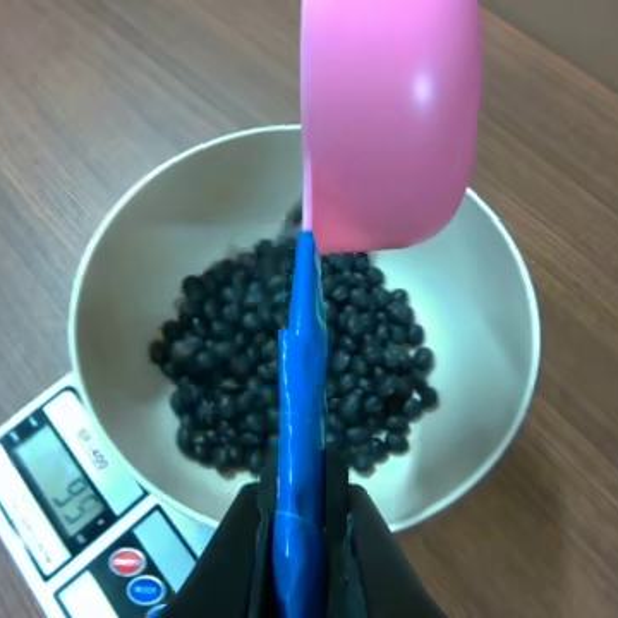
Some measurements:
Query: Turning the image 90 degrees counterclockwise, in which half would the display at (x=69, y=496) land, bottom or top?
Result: bottom
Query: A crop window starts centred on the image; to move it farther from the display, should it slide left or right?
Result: right
